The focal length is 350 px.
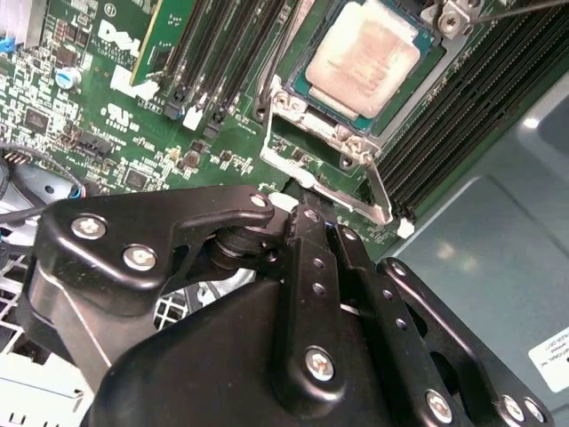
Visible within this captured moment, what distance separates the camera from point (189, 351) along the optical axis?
2.33 inches

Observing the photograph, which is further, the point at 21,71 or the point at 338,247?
the point at 21,71

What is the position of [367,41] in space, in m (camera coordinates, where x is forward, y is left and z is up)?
(0.159, -0.038, 0.077)

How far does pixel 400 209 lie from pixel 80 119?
0.185 meters

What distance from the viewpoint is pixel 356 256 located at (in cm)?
11.4

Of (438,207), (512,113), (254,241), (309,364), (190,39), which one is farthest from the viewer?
(438,207)

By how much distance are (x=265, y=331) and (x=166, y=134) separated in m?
0.151

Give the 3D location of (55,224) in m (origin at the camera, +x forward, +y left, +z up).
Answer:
(0.066, 0.043, -0.002)

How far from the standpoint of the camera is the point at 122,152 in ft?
0.654

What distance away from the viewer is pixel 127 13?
0.160 meters

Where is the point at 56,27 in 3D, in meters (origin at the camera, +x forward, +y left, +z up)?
(0.162, 0.105, 0.086)

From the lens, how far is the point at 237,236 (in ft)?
0.351

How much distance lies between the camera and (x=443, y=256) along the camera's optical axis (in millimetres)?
196

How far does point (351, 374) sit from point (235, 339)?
1.00 inches

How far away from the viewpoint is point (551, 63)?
0.170 m

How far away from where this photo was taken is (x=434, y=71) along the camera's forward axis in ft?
0.566

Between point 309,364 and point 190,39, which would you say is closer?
point 309,364

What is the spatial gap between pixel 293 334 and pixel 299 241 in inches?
1.46

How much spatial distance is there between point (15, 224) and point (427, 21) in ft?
0.910

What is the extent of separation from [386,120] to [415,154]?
0.085ft

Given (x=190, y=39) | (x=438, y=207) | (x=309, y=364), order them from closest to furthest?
(x=309, y=364) → (x=190, y=39) → (x=438, y=207)

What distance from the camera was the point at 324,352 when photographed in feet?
0.214

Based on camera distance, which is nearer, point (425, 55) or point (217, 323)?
point (217, 323)
